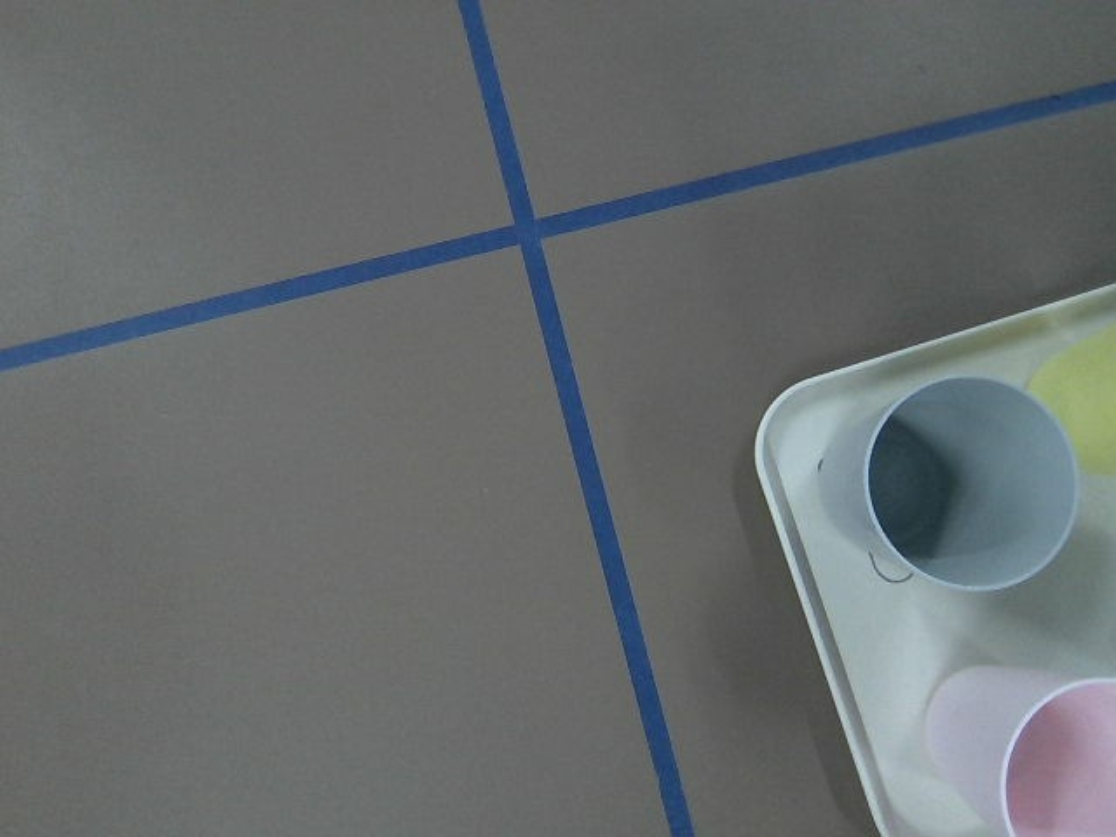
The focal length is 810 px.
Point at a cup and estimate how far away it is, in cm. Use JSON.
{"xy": [951, 483], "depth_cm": 36.4}
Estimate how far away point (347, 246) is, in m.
0.397
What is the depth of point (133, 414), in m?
0.385
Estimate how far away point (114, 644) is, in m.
0.372
